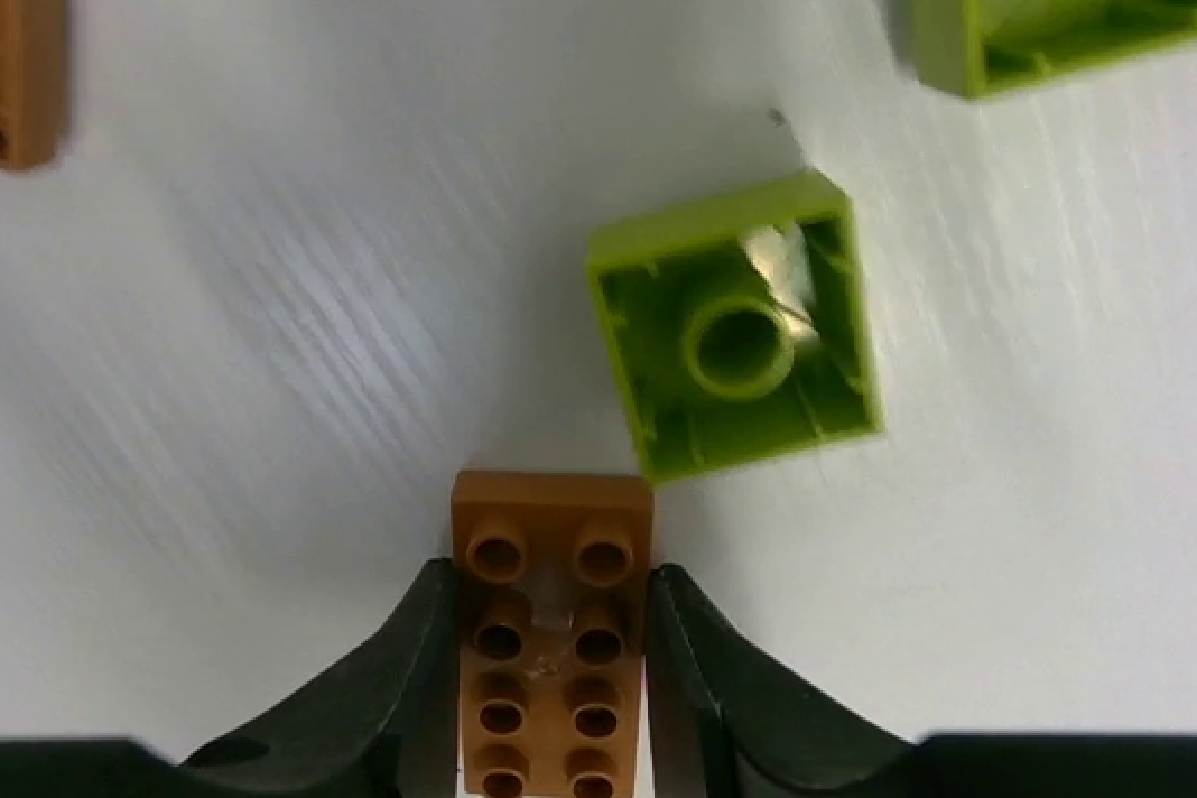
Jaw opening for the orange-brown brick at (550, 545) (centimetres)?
2.1 cm.
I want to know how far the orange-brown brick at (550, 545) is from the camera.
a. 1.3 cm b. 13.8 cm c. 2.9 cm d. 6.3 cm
b
